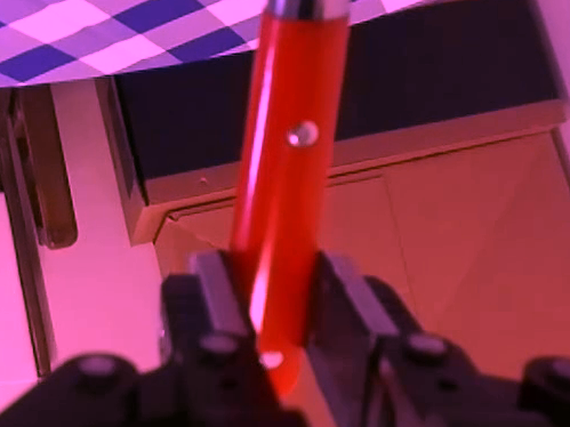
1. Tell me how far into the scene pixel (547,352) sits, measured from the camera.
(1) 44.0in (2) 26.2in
(1)
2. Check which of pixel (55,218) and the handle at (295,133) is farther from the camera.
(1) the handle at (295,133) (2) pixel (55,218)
(2)
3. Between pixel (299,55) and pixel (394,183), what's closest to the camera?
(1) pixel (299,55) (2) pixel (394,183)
(1)
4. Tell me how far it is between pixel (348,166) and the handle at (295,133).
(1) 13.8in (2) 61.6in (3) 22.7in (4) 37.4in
(4)
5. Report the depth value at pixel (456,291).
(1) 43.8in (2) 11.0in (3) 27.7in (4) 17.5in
(1)
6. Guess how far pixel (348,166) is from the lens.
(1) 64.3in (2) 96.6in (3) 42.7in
(3)
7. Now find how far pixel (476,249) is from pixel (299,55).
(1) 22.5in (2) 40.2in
(2)
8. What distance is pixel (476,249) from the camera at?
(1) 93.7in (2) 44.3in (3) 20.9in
(2)
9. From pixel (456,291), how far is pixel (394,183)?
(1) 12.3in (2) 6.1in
(2)
